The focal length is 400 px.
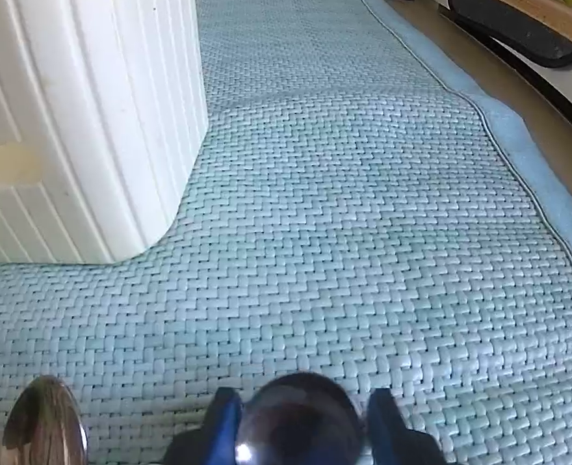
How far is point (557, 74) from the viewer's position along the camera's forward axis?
0.28 m

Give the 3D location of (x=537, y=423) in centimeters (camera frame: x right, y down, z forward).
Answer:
(9.1, 6.5, 11.0)

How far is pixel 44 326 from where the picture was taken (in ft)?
0.45

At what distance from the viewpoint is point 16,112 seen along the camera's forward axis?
0.10 m

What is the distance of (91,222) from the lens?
141mm

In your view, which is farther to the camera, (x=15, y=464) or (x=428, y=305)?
(x=428, y=305)

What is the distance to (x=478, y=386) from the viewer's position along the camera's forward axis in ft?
0.40

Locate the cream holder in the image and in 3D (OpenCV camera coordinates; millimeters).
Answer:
[81,103], at (-63, -42, 108)

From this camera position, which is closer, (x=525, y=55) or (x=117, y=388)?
(x=117, y=388)

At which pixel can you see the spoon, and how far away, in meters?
(302, 441), 0.103 meters

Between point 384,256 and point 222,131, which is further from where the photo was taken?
point 222,131

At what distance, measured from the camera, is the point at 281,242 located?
17.0 centimetres

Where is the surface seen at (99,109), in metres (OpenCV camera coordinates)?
(-0.059, -0.041, 0.115)

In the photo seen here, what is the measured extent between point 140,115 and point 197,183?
68 mm

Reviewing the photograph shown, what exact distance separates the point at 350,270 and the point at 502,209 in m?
0.10

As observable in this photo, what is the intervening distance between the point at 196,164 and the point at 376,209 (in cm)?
9.7

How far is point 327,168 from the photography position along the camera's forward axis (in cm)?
20.9

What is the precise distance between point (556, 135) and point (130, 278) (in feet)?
1.02

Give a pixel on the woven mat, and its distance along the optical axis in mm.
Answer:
[374, 233], 175 mm

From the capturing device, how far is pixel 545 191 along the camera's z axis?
203 millimetres
